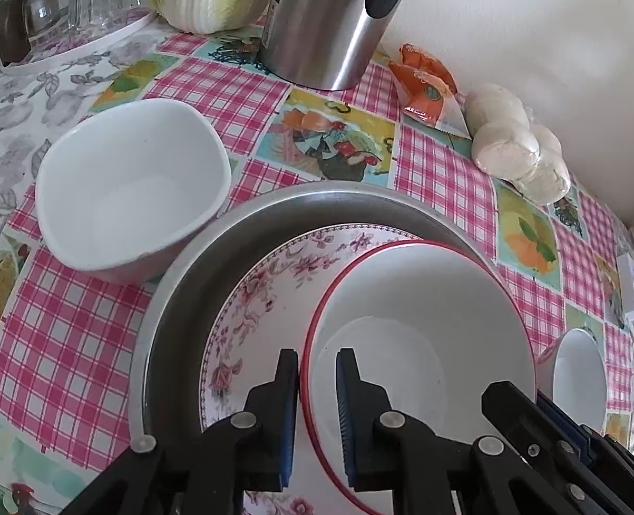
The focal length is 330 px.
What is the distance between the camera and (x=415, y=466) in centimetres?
5.9

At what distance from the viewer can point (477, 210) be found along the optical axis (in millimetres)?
303

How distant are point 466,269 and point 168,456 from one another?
0.138 meters

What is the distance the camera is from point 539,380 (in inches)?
7.54

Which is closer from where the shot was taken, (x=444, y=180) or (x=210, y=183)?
(x=210, y=183)

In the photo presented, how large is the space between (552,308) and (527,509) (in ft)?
1.069

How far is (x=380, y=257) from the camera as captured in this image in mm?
129

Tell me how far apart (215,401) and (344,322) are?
0.069 metres

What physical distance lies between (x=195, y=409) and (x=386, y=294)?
0.324 feet

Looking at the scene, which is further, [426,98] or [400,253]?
[426,98]

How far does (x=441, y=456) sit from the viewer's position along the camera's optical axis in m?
0.062

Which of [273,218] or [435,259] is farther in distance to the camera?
[273,218]

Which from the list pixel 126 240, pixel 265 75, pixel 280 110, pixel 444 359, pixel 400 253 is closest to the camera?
pixel 400 253

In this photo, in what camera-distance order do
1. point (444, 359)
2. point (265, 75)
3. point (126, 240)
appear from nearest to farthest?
1. point (444, 359)
2. point (126, 240)
3. point (265, 75)

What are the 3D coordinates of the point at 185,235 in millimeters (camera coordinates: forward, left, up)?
(142, 61, 11)

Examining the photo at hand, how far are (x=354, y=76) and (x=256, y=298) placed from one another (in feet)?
0.940

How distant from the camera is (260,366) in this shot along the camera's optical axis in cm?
15.1

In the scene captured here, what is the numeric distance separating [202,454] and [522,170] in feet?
1.294

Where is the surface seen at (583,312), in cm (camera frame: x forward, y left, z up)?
(30.6, -34.1, -6.4)

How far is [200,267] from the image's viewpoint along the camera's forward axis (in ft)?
0.453

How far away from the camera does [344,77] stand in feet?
1.026

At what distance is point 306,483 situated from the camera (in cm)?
13.1

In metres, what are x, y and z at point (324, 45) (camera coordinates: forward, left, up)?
(0.272, -0.008, 0.211)
